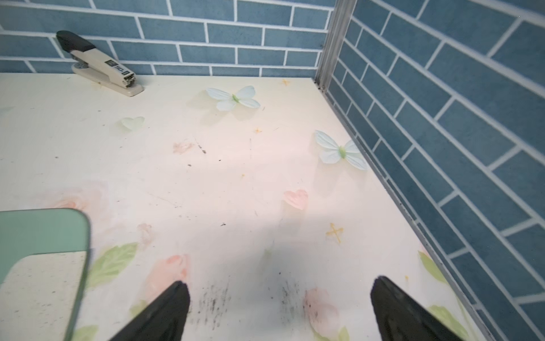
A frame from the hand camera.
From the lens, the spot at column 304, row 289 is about 21.8 cm away.
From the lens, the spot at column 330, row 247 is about 25.2 cm away.
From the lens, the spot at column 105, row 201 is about 23.9 cm away.
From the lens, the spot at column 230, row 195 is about 27.4 cm away.
